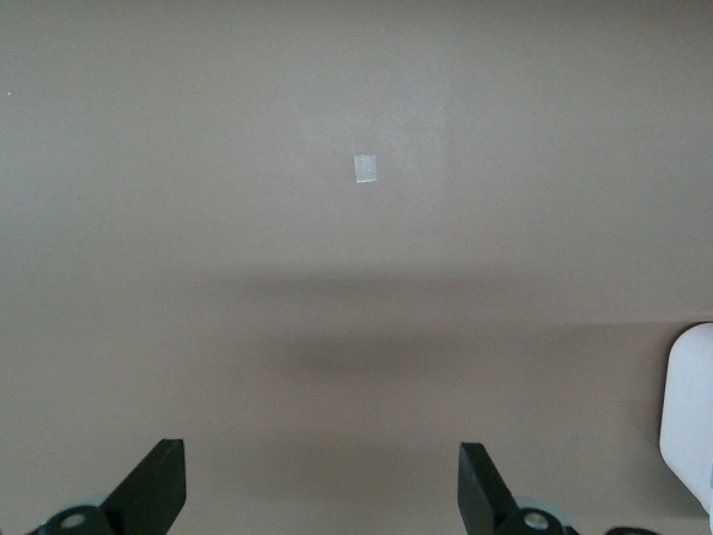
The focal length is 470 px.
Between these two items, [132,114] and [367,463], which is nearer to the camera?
[132,114]

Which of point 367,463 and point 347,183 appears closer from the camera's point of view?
point 347,183

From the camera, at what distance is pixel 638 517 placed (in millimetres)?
590

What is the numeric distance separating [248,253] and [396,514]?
390 mm

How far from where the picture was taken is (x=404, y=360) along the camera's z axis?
567 millimetres

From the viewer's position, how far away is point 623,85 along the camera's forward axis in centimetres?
50.8

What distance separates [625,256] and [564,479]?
291 mm

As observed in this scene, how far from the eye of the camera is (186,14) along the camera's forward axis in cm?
51.1

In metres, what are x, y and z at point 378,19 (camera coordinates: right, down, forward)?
(0.024, -0.268, 0.505)

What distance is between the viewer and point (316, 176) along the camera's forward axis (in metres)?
0.535

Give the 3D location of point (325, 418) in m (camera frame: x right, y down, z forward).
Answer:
(-0.039, 0.191, 0.583)

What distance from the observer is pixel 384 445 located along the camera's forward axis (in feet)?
1.922

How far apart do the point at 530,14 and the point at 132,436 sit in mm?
694

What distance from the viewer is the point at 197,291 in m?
0.562

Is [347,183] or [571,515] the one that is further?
[571,515]

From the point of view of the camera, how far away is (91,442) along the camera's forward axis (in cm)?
60.0

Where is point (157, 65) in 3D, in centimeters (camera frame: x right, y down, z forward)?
(-22.4, -22.7, 52.1)

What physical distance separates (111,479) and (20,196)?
380 millimetres

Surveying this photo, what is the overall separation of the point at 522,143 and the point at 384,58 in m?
0.179

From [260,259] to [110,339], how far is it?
220mm

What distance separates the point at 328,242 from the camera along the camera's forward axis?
1.794 ft
